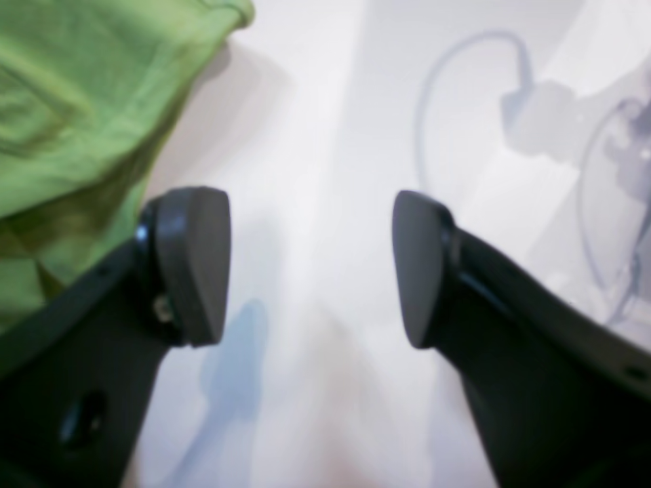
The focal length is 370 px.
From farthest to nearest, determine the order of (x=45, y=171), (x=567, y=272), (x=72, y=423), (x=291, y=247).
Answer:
(x=567, y=272), (x=291, y=247), (x=45, y=171), (x=72, y=423)

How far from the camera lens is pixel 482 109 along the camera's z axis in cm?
22.7

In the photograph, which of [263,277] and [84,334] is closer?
[84,334]

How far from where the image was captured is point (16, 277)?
14.7cm

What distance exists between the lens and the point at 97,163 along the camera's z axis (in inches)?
5.80

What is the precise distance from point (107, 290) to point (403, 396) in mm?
186

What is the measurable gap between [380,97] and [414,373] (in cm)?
15.6

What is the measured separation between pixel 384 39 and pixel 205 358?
191mm

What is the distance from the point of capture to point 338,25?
19.3 centimetres

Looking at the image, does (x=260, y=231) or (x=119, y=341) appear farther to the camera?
(x=260, y=231)

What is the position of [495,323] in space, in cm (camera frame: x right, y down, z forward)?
(3.2, 1.5, 7.2)

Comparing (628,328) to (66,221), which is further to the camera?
(628,328)

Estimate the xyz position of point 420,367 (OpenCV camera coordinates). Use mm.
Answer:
(54, 72, 218)

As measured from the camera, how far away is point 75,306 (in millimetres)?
65

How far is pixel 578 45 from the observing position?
0.251 m

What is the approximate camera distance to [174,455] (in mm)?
173

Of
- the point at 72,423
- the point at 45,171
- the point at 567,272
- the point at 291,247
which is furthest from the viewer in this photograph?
the point at 567,272

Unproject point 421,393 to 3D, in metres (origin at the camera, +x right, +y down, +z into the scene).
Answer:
(0.055, 0.087, 0.218)

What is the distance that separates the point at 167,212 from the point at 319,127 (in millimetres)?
131

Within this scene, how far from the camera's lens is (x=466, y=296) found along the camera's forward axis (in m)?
0.078

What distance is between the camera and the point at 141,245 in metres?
0.076

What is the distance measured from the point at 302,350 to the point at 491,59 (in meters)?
0.204

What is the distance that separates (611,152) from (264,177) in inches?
9.66
